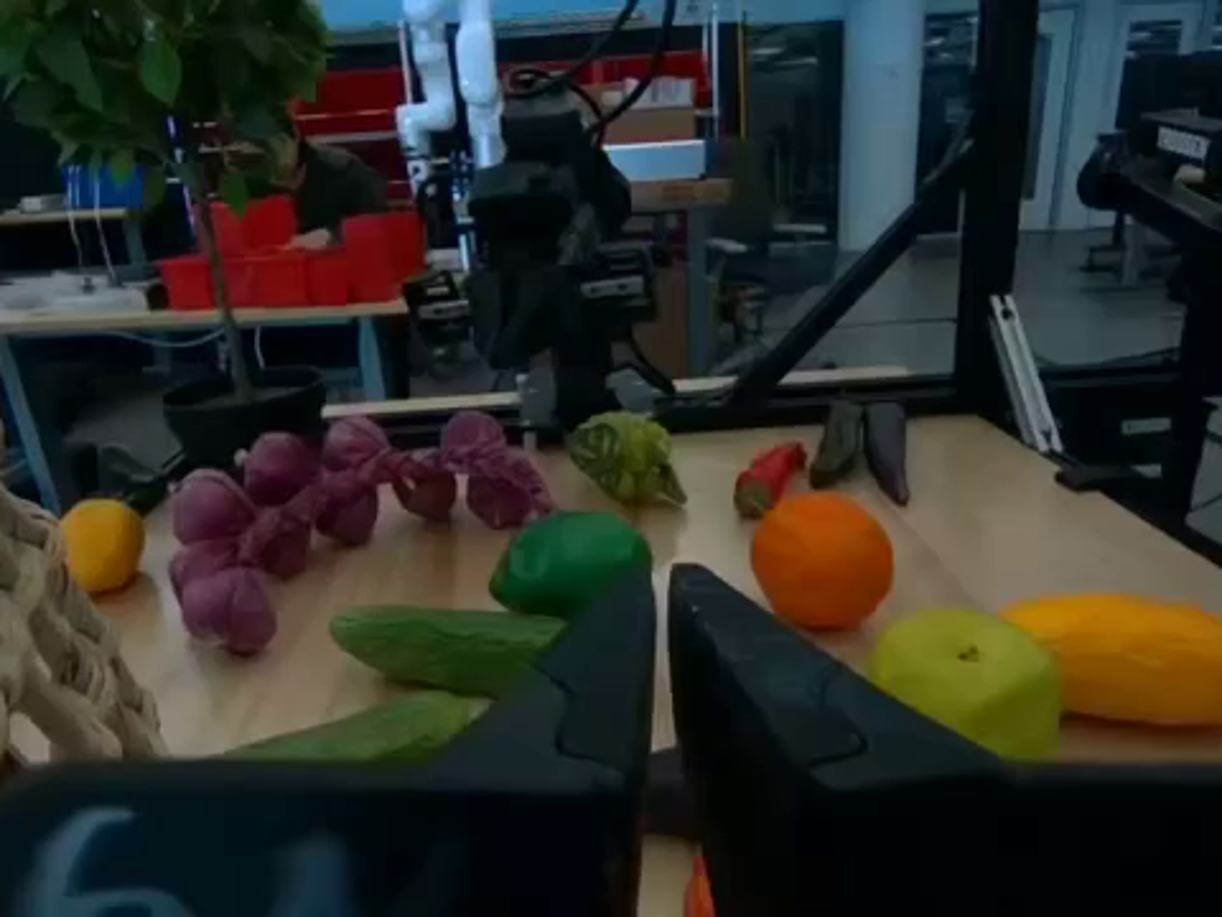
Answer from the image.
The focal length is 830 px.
sensor-to-fruit located at (955, 661) distance: 30.9 centimeters
the ribbed orange-red toy tomato located at (821, 556) breadth: 7.2 centimeters
the ribbed orange-red toy tomato located at (821, 556) → the fruit located at (955, 661) length: 11.4 centimeters
